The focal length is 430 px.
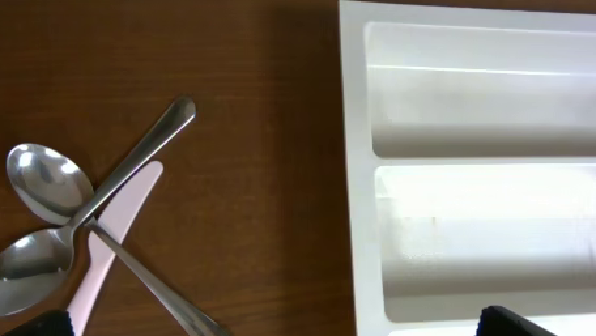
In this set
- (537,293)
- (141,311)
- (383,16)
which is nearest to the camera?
(141,311)

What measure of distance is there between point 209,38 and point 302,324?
0.741ft

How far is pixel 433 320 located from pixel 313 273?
84mm

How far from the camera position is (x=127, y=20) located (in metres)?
0.327

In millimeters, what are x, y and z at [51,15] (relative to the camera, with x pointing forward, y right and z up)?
(319, -189, 117)

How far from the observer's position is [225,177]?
307 mm

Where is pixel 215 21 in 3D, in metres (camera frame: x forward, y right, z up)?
(0.337, -0.066, 0.116)

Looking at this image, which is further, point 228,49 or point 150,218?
point 228,49

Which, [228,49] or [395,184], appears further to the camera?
[228,49]

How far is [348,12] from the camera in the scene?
293 millimetres

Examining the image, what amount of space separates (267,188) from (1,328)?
0.196m

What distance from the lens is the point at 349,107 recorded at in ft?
0.909

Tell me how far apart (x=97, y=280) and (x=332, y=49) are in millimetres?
245

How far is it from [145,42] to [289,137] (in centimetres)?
13.3

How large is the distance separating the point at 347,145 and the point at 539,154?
0.595ft

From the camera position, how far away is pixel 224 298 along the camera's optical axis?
0.936 feet

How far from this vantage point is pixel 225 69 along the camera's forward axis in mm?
328

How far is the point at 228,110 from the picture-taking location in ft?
1.050

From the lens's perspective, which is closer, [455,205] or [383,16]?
[383,16]

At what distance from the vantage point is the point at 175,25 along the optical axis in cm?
33.2

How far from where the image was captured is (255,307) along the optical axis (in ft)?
0.942

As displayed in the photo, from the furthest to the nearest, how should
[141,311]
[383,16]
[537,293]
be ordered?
[537,293] > [383,16] > [141,311]

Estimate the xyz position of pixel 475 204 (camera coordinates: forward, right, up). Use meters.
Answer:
(0.330, 0.135, -0.028)
